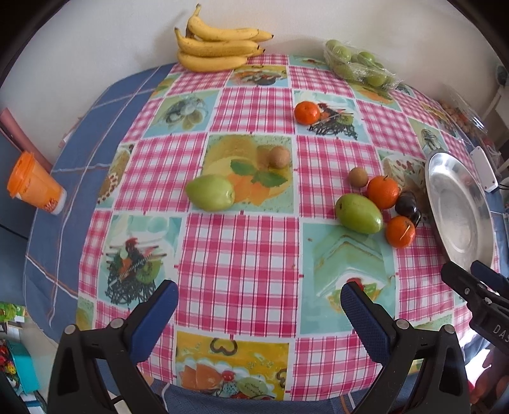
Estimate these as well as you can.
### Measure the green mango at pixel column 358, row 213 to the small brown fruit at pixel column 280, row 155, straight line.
10.7 cm

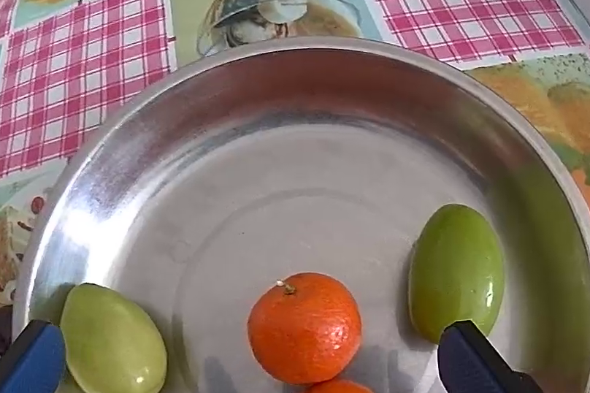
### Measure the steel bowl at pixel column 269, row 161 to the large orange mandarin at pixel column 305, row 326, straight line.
8.8 cm

